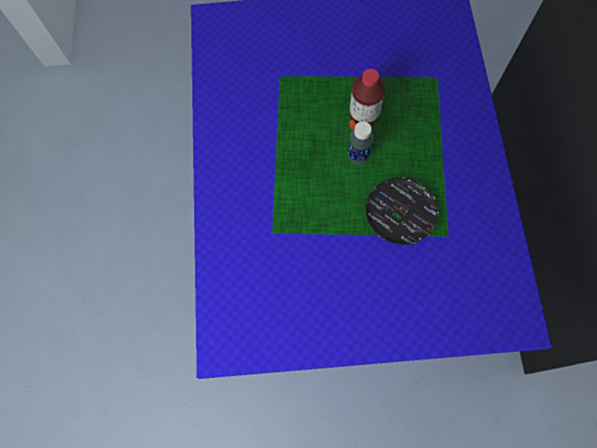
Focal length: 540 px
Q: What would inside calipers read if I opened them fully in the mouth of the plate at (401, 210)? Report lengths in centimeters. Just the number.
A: 13.5
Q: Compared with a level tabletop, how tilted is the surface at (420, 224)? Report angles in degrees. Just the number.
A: 0
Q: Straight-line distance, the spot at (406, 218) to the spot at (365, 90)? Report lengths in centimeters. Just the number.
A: 25.6
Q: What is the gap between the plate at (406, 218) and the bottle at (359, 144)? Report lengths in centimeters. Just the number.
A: 5.6
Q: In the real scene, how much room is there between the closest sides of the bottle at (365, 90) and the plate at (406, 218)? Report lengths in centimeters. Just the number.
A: 12.9
